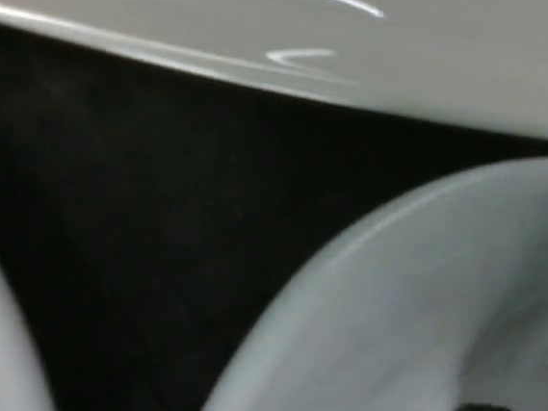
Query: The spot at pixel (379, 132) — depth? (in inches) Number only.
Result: 4.7
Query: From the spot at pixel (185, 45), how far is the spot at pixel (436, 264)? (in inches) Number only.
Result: 1.7
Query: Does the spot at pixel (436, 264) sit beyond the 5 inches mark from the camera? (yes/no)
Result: No
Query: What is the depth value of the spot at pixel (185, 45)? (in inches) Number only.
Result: 4.6
